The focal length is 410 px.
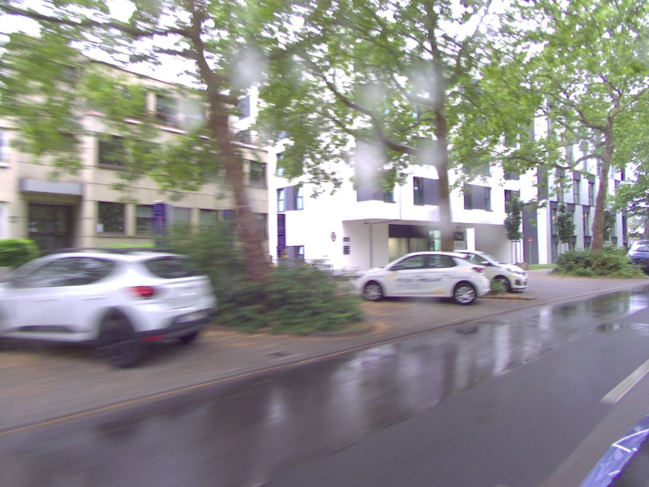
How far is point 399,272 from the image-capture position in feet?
40.3

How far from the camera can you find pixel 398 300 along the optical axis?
40.8 feet

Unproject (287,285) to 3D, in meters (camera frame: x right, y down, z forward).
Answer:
(-0.70, 0.76, 7.69)

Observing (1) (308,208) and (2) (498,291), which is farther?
(1) (308,208)

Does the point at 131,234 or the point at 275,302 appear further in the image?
the point at 131,234

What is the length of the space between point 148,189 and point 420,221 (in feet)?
80.3

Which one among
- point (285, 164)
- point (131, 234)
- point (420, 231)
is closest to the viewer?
point (131, 234)

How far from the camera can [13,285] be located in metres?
5.84

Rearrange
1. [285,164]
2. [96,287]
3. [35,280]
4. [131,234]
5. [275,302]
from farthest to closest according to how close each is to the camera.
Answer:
[285,164] → [131,234] → [275,302] → [35,280] → [96,287]

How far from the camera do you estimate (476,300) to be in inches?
466

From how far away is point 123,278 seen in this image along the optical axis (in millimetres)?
5517

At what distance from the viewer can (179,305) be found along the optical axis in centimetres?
576

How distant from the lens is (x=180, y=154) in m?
13.3

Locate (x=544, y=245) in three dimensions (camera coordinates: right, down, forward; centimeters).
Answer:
(2290, 23, 4500)

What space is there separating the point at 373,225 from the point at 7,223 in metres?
24.2

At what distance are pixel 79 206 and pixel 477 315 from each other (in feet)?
52.8

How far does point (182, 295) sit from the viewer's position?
579 cm

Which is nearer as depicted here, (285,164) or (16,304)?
(16,304)

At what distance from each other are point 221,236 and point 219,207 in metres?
1.59

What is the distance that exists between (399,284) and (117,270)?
8.42m

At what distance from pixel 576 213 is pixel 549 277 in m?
21.5

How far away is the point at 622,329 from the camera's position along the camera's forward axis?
812 cm

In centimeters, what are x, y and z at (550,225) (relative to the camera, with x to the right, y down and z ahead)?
(2316, -181, 4441)
